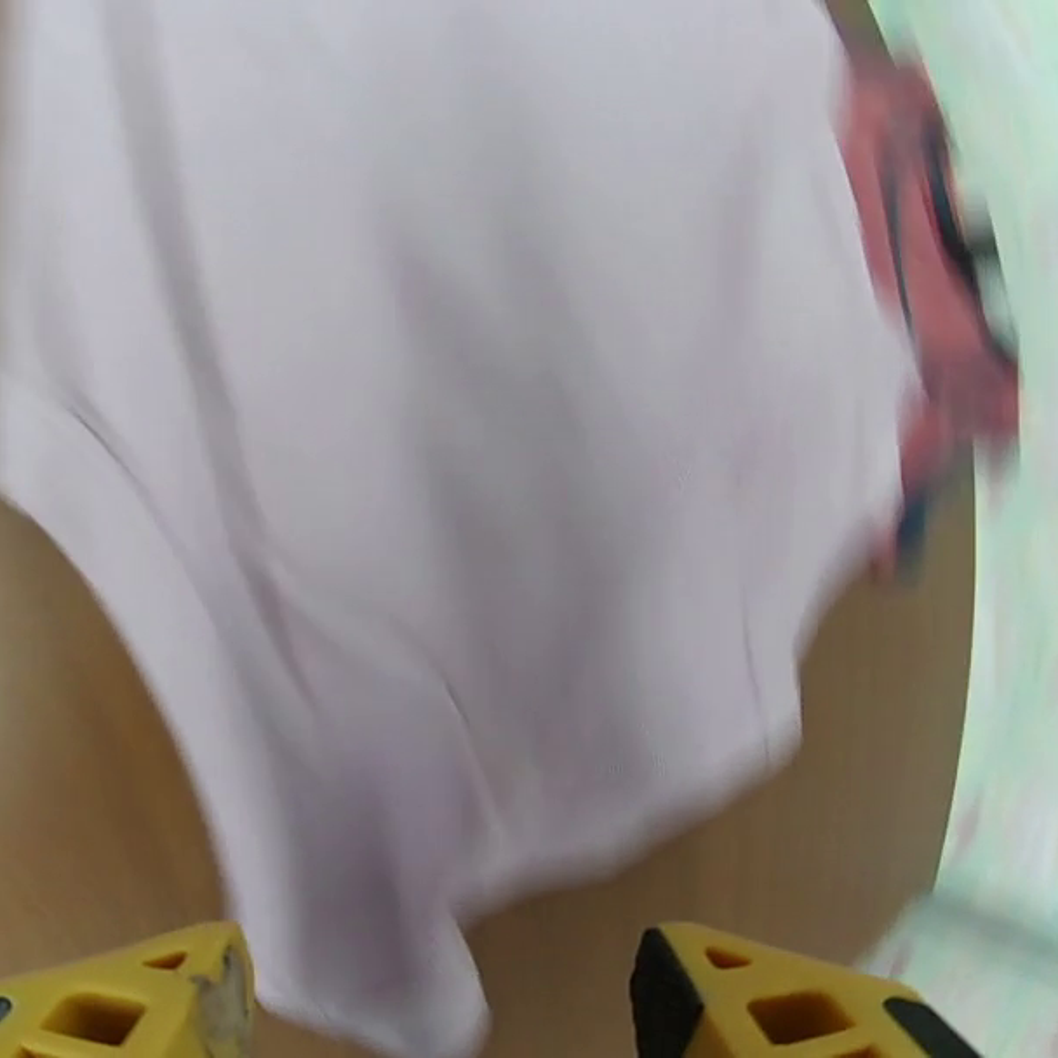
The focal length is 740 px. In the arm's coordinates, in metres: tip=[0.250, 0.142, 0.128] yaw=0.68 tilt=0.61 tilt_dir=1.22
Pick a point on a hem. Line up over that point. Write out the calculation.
Hem: at (380, 977)
Where the gripper would land: (249, 699)
Error right in the picture: about 0.032 m
Error up in the picture: about -0.110 m
Picture right, in the arm's axes = (cos(yaw), sin(yaw)) = (cos(0.68), sin(0.68)) = (0.778, 0.629)
Picture up, in the arm's axes = (-sin(yaw), cos(yaw)) = (-0.629, 0.778)
Move = error right * picture right + error up * picture up = 0.032 * (0.778, 0.629) + (-0.110) * (-0.629, 0.778) = (0.094, -0.065) m
Target = tip + move = (0.250, 0.142) + (0.094, -0.065) = (0.344, 0.077) m
Distance to move = sqrt(0.094^2 + (-0.065)^2) = 0.114 m
Lined up to begin with (within 0.02 m)? 0.114 >= 0.02, so no
